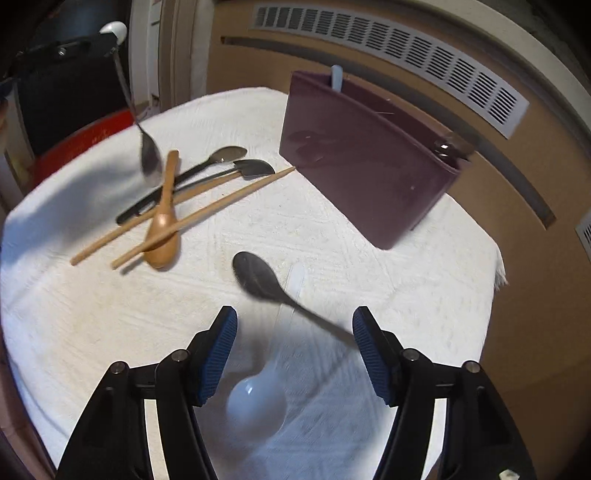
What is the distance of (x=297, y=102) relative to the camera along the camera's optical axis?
19.3 cm

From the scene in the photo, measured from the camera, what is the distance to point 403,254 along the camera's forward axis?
0.205 meters

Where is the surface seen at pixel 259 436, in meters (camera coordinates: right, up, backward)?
(-0.021, -0.110, -0.101)

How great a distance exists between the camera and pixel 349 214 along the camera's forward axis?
0.211m

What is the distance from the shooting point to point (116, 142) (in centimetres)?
22.5

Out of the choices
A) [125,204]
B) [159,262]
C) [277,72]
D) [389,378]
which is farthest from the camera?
[277,72]

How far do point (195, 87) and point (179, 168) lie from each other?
586 mm

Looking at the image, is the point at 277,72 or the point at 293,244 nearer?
the point at 293,244

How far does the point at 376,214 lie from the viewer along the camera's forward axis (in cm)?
18.4

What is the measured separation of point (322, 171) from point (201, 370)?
7.82 inches

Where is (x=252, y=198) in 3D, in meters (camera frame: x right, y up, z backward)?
(-0.039, 0.048, -0.206)

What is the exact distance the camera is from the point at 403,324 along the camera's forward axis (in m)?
0.162

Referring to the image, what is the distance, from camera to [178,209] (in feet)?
0.597

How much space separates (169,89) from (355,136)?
27.21 inches

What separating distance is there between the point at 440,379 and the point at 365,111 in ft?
0.570

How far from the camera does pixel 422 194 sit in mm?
144

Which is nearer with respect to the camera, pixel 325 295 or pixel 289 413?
pixel 289 413

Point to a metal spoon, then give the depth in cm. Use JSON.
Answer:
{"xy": [258, 278], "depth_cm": 16.2}
